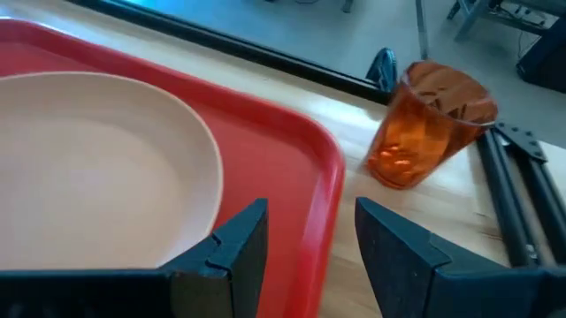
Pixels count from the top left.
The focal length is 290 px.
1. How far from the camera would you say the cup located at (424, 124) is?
Approximately 25.6 cm
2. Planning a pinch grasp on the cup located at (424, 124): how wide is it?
Approximately 8.1 cm
